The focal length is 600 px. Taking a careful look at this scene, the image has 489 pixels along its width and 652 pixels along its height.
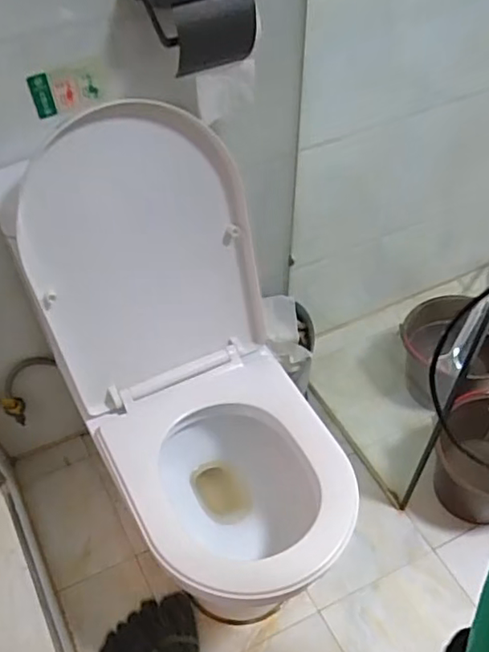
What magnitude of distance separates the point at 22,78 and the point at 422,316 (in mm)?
981

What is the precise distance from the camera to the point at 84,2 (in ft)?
3.40

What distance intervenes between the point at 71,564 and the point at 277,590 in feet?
2.00

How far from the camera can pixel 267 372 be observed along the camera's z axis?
1092 mm

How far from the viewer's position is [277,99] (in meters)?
1.13

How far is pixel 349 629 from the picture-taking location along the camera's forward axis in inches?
44.22

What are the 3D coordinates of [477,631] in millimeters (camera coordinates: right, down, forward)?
(164, 216, 385)

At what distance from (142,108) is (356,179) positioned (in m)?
0.63

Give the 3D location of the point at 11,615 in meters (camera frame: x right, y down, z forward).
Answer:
(-0.443, 0.551, 1.030)

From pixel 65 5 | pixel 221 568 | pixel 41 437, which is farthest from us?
pixel 41 437

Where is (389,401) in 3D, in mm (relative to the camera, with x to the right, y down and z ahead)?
(362, 206, 1495)

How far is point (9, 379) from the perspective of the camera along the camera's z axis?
1.26 meters

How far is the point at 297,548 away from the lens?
85.6 cm

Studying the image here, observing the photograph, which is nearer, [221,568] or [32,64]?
[221,568]

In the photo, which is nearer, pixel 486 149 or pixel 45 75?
pixel 45 75

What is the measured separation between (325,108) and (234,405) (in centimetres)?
58.0

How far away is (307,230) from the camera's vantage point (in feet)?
4.62

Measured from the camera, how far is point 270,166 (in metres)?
1.23

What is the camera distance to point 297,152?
4.144 feet

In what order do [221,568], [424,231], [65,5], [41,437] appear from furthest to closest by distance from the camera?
[424,231], [41,437], [65,5], [221,568]

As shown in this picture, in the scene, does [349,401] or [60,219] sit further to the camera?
[349,401]

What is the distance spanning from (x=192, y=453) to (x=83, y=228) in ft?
1.47

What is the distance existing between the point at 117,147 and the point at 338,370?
2.895 feet
